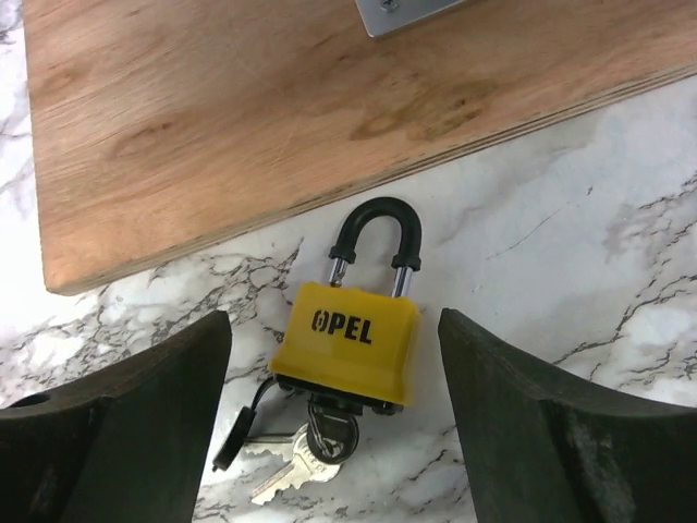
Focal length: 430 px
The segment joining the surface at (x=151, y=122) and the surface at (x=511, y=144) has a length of 6.3 in.
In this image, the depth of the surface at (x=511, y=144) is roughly 6.8 in.
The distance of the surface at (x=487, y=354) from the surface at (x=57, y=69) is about 9.8 in.
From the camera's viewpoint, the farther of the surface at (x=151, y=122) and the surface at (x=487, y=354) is the surface at (x=151, y=122).
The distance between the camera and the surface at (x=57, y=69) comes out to 8.6 in.
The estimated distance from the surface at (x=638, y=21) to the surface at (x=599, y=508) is 7.1 in.
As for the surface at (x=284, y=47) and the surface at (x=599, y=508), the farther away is the surface at (x=284, y=47).
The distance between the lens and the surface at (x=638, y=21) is 6.4 in.
